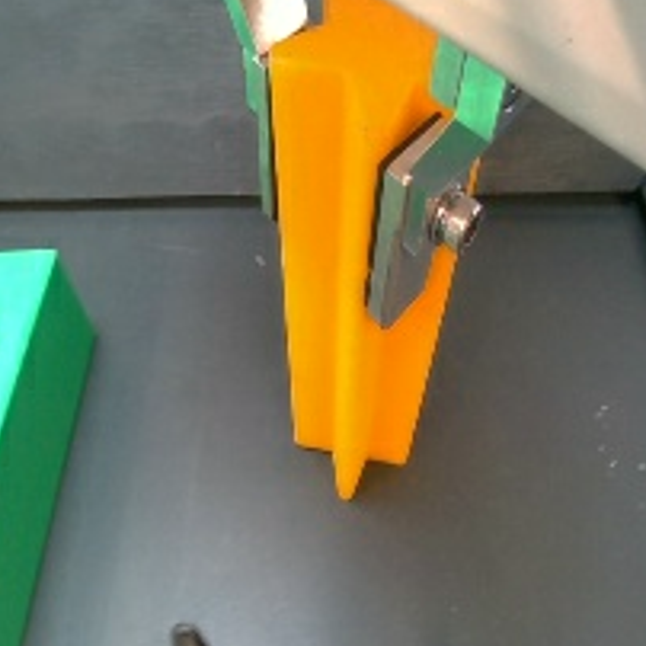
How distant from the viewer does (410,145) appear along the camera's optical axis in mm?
131

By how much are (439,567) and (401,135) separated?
14.1cm

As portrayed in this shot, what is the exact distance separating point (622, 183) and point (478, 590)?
0.687 feet

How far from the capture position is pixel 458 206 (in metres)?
0.13

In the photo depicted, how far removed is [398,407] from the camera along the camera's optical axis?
0.20 m

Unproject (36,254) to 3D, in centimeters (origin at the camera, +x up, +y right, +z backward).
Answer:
(2.5, -13.8, -23.7)

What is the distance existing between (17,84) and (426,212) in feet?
0.98

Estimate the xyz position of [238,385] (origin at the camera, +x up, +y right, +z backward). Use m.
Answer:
(-0.024, -0.044, -0.257)

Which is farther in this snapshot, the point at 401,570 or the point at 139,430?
the point at 139,430

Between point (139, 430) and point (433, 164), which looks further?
point (139, 430)

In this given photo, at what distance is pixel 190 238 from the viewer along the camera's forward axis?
1.017 feet

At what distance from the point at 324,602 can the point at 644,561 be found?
13.4 cm

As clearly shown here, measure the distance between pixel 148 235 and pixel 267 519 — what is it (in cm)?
16.4

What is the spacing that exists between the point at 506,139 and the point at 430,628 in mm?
214

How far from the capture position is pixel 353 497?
0.744 ft

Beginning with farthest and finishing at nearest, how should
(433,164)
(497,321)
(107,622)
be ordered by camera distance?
(497,321), (107,622), (433,164)

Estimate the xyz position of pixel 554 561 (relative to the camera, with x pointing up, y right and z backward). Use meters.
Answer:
(-0.076, 0.098, -0.211)

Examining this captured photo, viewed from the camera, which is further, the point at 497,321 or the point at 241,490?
the point at 497,321

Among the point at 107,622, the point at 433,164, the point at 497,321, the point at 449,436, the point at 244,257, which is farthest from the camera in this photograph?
the point at 244,257

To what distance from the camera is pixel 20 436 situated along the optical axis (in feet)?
0.67

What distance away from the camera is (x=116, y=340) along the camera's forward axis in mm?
274

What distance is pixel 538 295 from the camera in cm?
27.9

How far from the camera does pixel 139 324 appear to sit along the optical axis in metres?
0.28
